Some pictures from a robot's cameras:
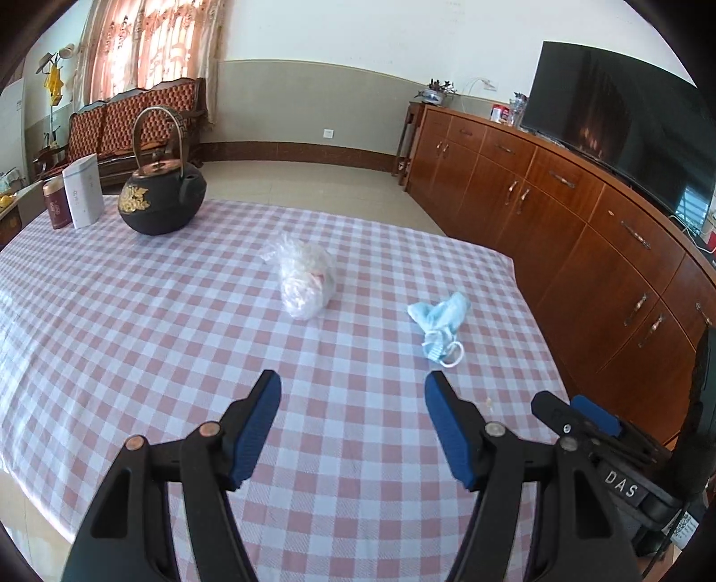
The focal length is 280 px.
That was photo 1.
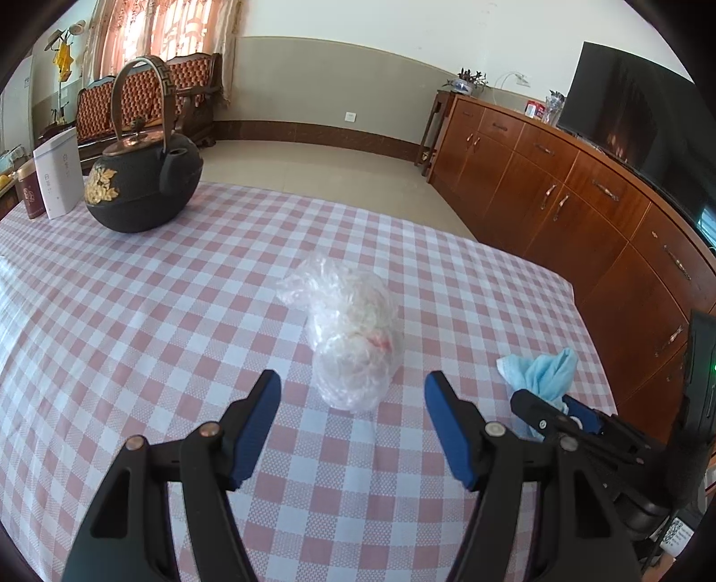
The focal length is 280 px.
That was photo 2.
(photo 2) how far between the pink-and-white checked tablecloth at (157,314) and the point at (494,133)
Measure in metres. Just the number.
1.635

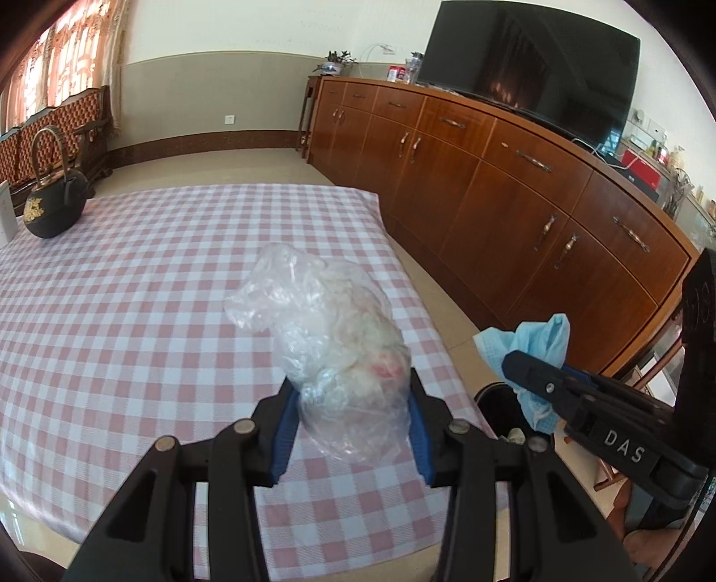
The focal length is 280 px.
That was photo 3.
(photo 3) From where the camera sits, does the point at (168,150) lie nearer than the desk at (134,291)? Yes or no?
No

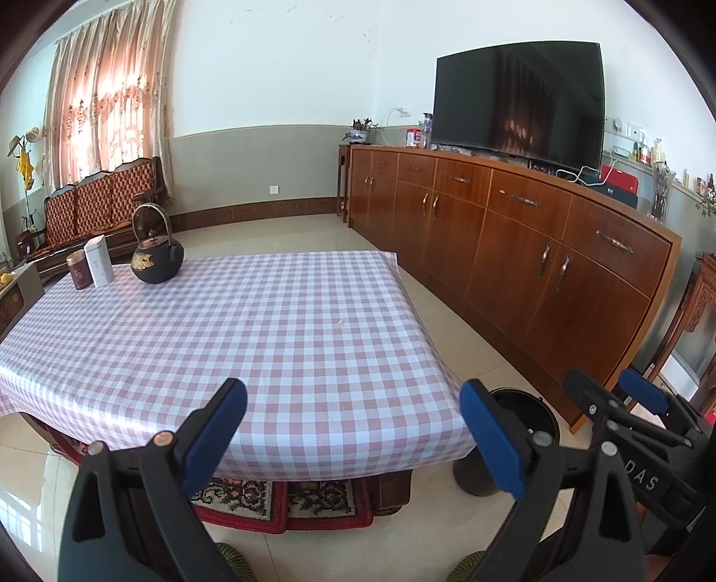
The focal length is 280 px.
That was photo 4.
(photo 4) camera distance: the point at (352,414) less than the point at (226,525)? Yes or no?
Yes

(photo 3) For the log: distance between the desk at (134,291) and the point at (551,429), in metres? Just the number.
0.368

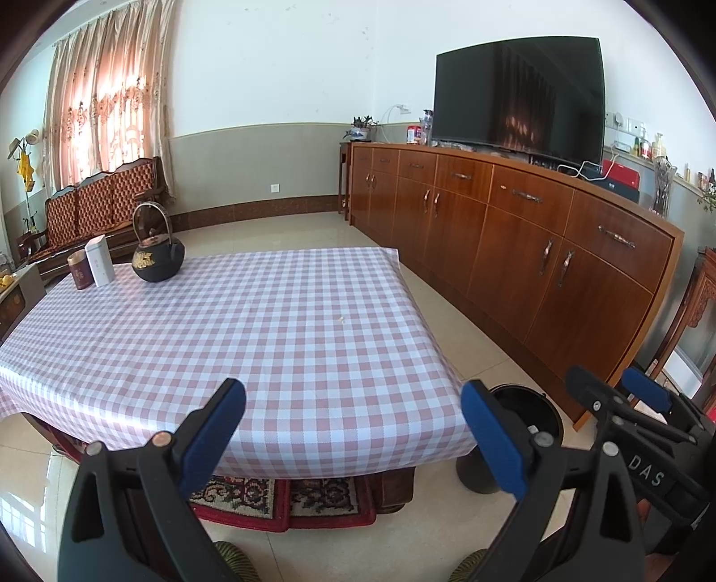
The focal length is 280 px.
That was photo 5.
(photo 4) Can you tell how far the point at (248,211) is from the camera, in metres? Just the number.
2.542

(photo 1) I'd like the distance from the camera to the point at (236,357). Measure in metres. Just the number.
0.213

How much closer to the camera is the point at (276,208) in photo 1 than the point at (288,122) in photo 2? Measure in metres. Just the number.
1.470

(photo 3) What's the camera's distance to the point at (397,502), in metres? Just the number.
0.140

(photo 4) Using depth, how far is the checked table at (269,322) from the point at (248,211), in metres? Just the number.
2.488

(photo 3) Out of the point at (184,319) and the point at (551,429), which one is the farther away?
point at (184,319)

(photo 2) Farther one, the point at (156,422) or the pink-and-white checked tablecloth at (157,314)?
pink-and-white checked tablecloth at (157,314)

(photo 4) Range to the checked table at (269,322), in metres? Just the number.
0.441

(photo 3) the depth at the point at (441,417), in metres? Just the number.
0.082

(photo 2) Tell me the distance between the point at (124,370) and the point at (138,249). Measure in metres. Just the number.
0.138

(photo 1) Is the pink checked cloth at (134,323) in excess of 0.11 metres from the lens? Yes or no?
Yes

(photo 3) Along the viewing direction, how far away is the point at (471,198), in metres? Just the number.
0.867

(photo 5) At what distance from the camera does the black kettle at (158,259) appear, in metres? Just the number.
0.510

